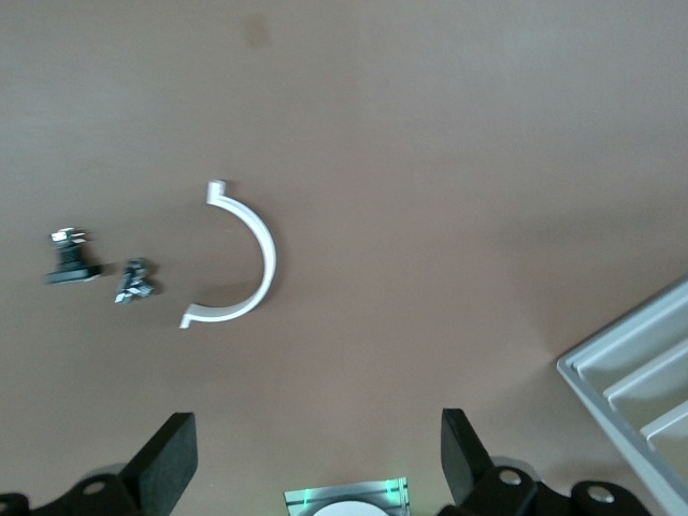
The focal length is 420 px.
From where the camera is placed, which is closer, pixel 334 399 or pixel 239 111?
pixel 239 111

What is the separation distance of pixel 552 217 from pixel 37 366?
715 millimetres

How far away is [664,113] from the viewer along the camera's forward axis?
478 millimetres

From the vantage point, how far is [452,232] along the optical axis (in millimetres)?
522

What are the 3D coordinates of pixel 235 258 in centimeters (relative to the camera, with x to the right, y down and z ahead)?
(-14.1, -0.5, 52.7)

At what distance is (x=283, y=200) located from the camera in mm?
505

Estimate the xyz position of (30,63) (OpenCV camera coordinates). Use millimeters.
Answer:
(-344, -216, 450)

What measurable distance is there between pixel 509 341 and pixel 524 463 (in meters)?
0.218

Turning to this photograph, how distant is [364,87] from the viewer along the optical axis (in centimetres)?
46.5

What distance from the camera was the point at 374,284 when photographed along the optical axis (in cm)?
54.3

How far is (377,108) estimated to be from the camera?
1.549 ft

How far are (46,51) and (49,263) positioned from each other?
24.8 centimetres

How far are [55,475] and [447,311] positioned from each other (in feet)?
2.109

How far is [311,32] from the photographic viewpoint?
17.55 inches

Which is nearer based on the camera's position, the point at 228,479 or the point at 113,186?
the point at 113,186

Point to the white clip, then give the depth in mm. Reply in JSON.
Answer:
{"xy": [270, 258], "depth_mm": 517}

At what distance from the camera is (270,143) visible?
0.483 m

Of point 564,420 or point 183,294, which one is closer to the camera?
point 183,294
